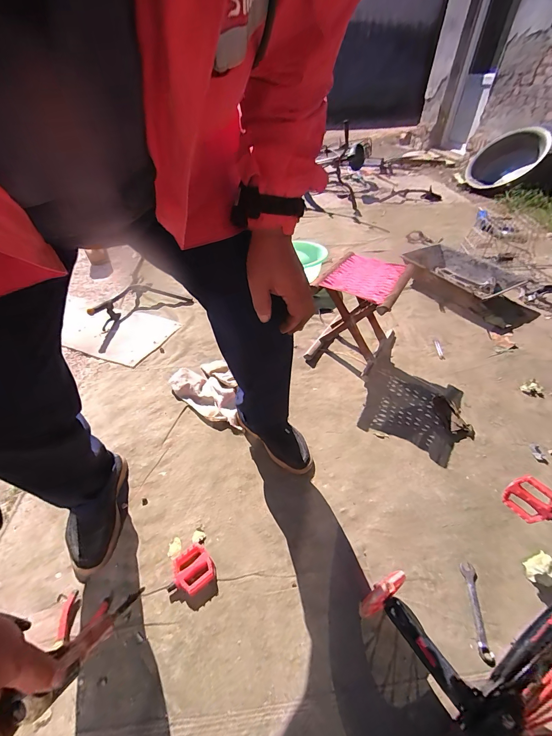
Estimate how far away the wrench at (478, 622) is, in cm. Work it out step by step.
Edges: (466, 563), (489, 666)
True size parallel to the image plane ≈ 20.3 cm
Apparent size = √((489 - 466)² + (666 - 563)²) = 106 px
Focal length ≈ 310 px
Depth = focal length · true size / apparent size = 310 · 20.3 / 106 = 59.4 cm
